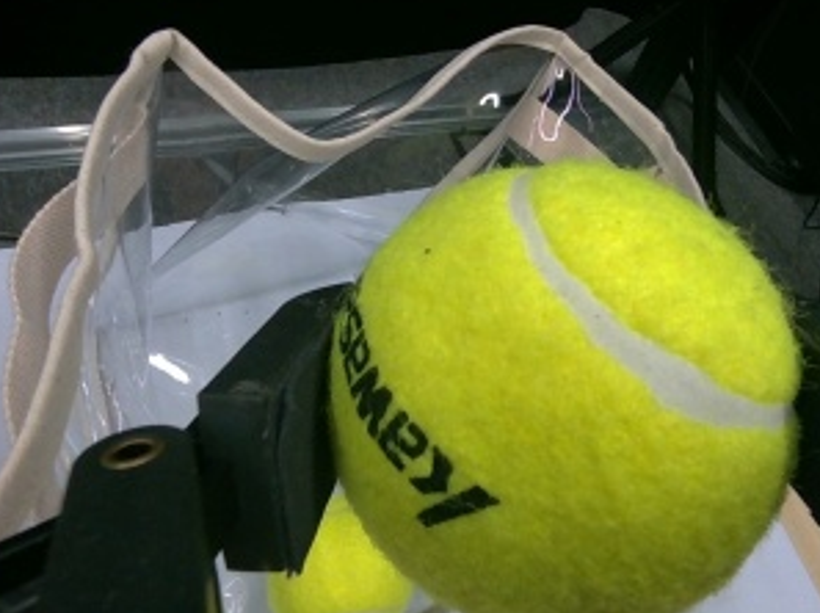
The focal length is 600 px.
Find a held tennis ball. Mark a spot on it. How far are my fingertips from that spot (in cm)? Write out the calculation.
Where the fingertips would meet: at (546, 324), depth ~ 11.2 cm
Held tennis ball: at (564, 396), depth ~ 6.3 cm
Forward = object depth - fingertip depth = 6.3 - 11.2 = -4.9 cm
Right of the fingertips ~ -0.2 cm
Down from the fingertips ~ 0.5 cm
Distance = sqrt(forward**2 + right**2 + down**2) = sqrt((-4.9)**2 + (-0.2)**2 + 0.5**2) = 4.9 cm
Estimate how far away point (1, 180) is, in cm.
109.7
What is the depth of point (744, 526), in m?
0.07
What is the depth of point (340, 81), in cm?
128.7
